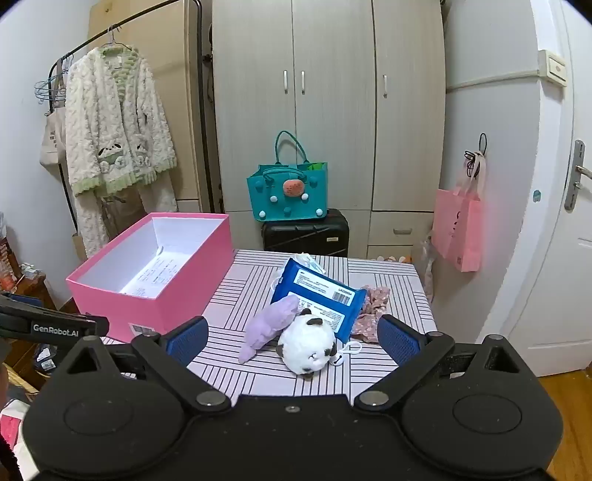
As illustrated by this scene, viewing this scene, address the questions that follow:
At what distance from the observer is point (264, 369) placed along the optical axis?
0.352 metres

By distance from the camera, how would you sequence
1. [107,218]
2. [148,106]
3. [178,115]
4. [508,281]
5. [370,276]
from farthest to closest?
[107,218] → [178,115] → [148,106] → [508,281] → [370,276]

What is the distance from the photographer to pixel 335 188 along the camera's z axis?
4.047ft

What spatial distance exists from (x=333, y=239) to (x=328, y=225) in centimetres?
6.3

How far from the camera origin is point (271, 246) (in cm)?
112.3

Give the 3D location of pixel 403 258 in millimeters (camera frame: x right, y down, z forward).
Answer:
(603, 11, 1397)

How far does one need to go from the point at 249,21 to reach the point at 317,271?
3.715ft

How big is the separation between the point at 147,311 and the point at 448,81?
1478mm

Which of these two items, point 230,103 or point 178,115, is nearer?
point 230,103

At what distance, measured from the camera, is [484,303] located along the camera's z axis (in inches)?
31.01

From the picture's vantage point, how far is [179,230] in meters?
0.588

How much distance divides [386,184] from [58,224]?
1.815 metres

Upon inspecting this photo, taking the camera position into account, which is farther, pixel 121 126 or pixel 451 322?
pixel 451 322

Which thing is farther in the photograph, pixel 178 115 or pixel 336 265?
pixel 178 115

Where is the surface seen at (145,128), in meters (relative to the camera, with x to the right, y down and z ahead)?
(-0.670, -0.583, 1.036)

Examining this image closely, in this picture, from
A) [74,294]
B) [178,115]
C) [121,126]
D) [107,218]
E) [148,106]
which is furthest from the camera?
[107,218]

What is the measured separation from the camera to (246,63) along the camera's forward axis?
0.961 m

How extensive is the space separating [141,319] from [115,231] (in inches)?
56.23

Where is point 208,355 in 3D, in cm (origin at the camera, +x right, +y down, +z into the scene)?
(-12.1, 14.5, 37.2)

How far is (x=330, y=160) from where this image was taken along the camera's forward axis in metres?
1.171

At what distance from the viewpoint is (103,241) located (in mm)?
961

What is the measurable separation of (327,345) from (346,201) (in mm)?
1039

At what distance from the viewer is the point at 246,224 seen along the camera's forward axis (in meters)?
1.326
